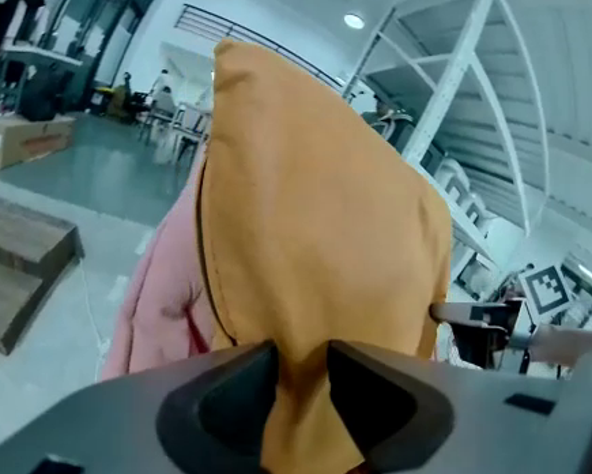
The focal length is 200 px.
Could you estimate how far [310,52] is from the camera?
13.897 feet

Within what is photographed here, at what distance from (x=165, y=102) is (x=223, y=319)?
11.584 ft

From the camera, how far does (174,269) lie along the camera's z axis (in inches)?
9.67

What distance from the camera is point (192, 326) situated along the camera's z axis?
256mm

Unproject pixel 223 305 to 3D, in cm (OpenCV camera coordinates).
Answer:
(-4.0, 3.8, 10.8)

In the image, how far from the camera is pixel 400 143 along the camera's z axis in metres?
0.647

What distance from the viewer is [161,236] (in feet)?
0.826

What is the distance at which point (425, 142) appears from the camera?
0.464 metres

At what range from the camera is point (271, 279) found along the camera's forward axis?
0.110 meters

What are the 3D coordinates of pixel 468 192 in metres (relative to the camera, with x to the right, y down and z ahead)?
(0.970, -0.253, 0.939)

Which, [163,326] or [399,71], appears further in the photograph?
[399,71]

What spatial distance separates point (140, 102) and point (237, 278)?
15.359 feet

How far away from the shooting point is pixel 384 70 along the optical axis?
0.702 metres

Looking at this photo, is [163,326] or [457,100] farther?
[457,100]

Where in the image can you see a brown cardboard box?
[23,138]

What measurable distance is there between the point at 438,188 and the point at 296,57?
19.533 ft

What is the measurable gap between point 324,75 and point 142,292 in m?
6.310

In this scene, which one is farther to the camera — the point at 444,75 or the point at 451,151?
the point at 451,151
